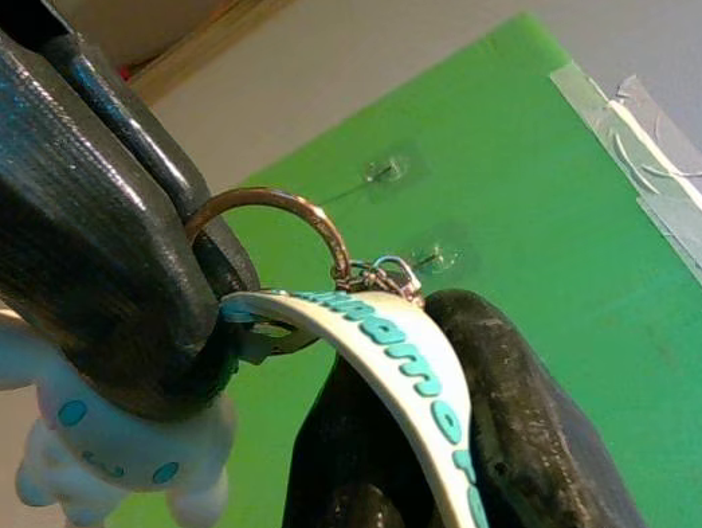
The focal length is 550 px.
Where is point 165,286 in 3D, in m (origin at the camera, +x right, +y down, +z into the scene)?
(-0.024, 0.003, 0.073)

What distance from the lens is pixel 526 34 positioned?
53.2 cm

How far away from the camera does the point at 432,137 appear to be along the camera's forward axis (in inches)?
20.09

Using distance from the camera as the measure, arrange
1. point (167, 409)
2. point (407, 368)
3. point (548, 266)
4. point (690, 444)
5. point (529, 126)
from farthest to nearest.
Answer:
point (529, 126) → point (548, 266) → point (690, 444) → point (167, 409) → point (407, 368)

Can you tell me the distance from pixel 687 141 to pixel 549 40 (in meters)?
0.186

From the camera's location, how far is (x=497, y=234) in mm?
416

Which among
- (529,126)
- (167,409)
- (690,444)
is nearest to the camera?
(167,409)

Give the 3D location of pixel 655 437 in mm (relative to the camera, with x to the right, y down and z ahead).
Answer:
(170, 96, 293)

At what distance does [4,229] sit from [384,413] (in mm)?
49

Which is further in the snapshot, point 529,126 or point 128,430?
point 529,126

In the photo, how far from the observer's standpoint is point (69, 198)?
0.220 ft

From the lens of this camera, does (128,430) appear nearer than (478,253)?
Yes

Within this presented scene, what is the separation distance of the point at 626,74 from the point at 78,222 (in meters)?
0.493

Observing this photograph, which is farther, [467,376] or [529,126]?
[529,126]

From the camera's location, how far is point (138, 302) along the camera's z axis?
0.072 meters

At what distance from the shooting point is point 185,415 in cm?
8.6

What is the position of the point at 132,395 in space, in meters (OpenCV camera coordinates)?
(-0.031, 0.019, 0.079)

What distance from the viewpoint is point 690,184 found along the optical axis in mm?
366

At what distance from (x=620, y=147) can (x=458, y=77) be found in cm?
19.4

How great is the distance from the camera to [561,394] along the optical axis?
0.065m

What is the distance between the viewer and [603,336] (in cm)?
33.5

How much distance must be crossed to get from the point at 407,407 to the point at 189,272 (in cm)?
3.7

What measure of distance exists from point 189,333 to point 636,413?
11.97 inches
